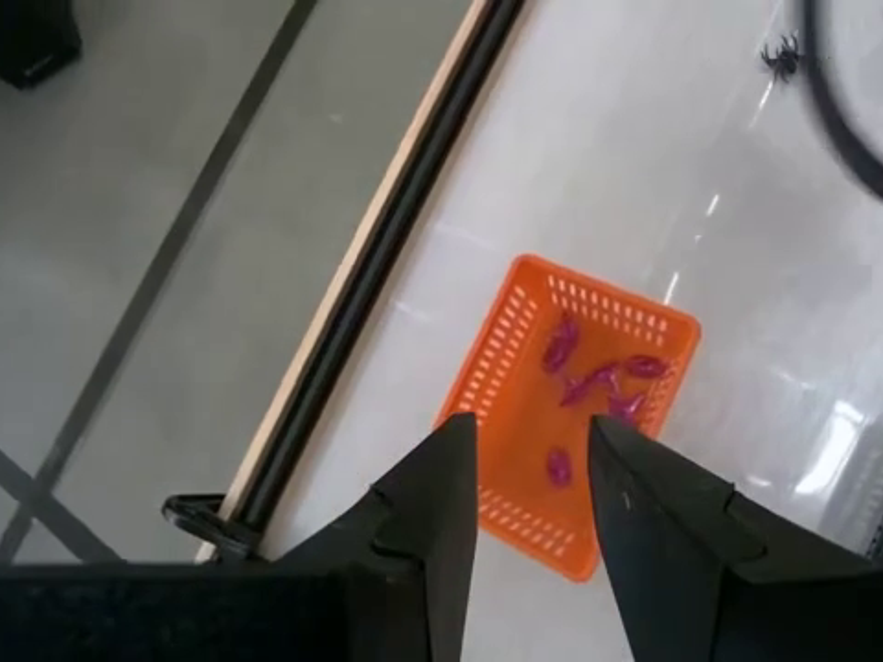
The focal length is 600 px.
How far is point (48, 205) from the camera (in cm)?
181.7
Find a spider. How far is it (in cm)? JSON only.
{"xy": [782, 63], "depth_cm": 38.8}
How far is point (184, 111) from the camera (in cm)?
172.6
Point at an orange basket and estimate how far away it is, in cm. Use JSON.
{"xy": [538, 513], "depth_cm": 36.9}
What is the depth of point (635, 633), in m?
0.083
